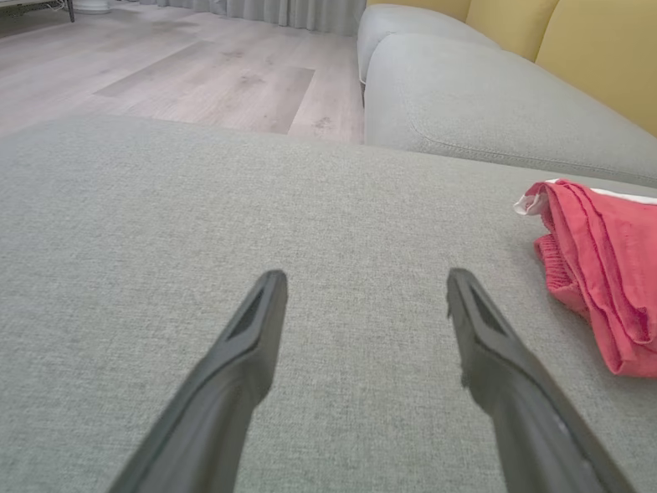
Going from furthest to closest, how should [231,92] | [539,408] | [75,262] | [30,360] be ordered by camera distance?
[231,92], [75,262], [30,360], [539,408]

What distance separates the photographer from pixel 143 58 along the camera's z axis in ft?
6.588

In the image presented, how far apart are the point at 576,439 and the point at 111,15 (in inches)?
137.76

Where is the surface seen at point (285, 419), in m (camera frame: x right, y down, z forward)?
(-0.018, 0.075, 0.177)

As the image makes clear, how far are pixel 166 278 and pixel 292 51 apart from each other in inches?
104.45

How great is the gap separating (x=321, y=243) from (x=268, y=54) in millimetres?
2431

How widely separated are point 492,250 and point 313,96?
5.642 ft

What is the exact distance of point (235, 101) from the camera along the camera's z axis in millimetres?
1658

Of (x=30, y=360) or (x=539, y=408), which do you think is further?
(x=30, y=360)

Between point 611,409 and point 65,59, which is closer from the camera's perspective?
point 611,409

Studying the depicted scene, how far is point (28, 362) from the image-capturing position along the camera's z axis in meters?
0.189

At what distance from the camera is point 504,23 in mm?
1784

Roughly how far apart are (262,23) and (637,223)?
3665 millimetres

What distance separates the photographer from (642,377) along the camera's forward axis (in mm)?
203

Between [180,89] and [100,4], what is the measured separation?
1714mm

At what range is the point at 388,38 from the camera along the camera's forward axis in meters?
1.390

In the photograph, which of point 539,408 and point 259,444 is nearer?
point 539,408

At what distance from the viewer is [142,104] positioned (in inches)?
59.34

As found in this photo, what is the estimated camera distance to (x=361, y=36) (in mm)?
2150

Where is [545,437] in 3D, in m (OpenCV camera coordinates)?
(0.034, 0.030, 0.060)

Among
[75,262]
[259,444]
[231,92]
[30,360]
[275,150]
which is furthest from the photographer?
[231,92]

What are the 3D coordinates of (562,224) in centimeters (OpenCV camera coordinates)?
(14.1, -1.3, 23.6)

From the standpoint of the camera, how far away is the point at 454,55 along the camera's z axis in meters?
1.069
